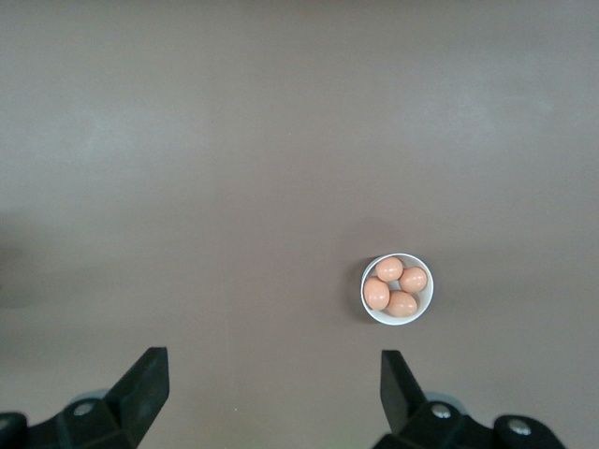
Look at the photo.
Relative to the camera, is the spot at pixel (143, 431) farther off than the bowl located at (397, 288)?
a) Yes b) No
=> b
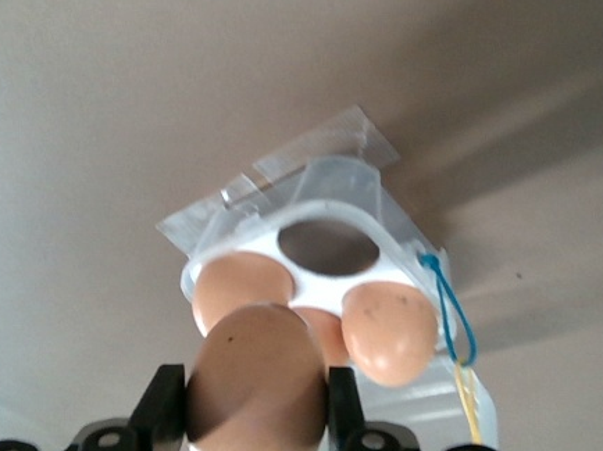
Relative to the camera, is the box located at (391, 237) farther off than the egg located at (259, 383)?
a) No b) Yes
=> b
